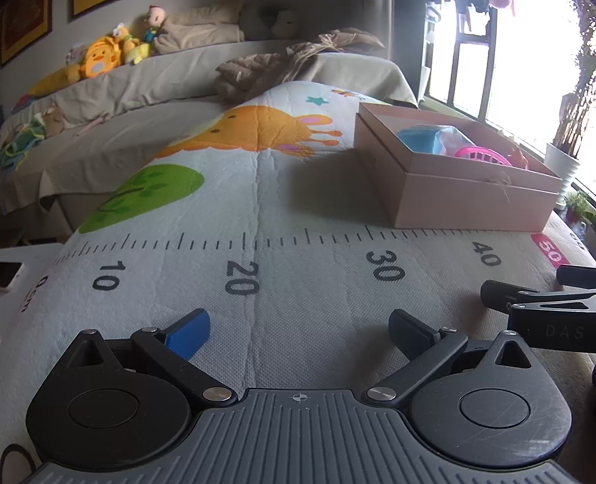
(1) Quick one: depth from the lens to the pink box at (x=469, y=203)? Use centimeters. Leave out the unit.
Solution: 20.5
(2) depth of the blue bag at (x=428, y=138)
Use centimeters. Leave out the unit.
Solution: 24.1
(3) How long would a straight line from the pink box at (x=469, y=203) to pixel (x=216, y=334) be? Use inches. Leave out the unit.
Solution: 8.6
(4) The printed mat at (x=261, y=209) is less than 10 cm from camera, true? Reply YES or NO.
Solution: NO.
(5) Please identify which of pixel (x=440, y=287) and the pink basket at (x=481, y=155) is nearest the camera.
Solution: pixel (x=440, y=287)
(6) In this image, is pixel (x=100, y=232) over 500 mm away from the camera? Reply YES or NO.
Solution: NO.
